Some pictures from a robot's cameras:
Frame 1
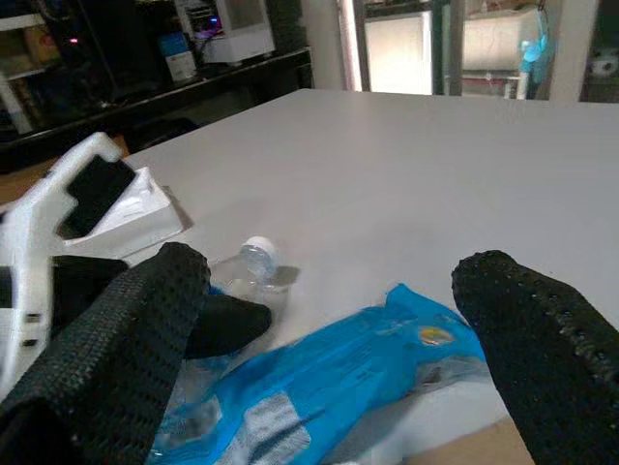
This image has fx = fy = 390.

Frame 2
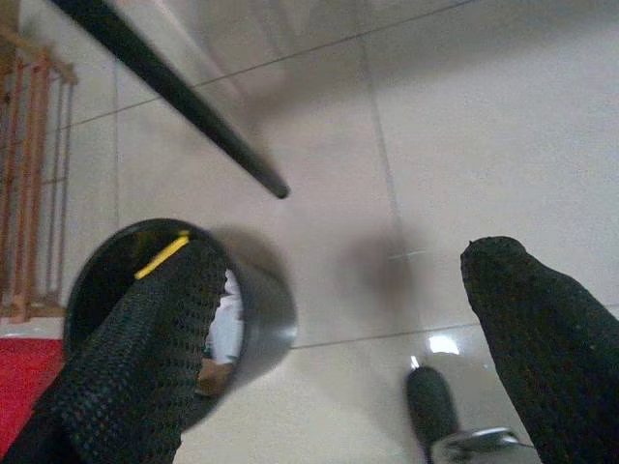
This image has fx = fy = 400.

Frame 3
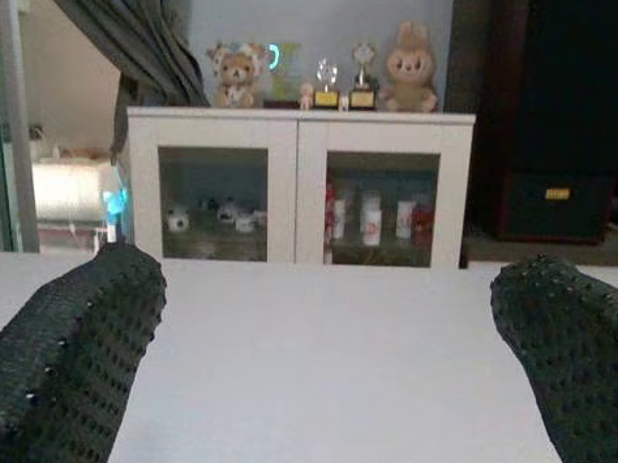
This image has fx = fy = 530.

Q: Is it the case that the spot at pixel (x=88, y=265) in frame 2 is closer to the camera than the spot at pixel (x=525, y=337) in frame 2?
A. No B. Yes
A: A. No
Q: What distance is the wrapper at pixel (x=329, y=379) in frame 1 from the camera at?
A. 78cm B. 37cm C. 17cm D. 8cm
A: C. 17cm
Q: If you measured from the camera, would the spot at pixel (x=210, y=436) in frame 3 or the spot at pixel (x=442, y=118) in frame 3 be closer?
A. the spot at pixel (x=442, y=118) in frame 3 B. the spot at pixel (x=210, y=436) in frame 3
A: B. the spot at pixel (x=210, y=436) in frame 3
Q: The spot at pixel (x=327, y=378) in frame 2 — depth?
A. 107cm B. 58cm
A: B. 58cm
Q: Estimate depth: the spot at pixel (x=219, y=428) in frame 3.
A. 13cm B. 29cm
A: B. 29cm
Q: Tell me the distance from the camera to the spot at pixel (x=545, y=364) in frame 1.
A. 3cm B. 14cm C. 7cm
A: C. 7cm
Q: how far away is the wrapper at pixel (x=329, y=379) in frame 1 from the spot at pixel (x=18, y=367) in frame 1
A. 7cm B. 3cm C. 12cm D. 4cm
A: C. 12cm
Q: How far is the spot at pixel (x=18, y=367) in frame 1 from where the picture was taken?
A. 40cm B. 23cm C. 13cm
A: C. 13cm
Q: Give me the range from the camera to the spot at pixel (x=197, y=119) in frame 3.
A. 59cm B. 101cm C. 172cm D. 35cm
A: B. 101cm
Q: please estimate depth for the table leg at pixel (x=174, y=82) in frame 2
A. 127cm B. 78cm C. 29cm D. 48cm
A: C. 29cm
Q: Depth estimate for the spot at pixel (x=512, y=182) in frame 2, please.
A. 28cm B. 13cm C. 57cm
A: C. 57cm
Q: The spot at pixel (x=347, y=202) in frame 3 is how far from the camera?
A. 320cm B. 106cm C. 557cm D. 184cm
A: B. 106cm
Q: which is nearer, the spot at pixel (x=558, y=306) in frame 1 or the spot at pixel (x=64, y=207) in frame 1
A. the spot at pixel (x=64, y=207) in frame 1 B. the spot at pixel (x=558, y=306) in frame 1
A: B. the spot at pixel (x=558, y=306) in frame 1
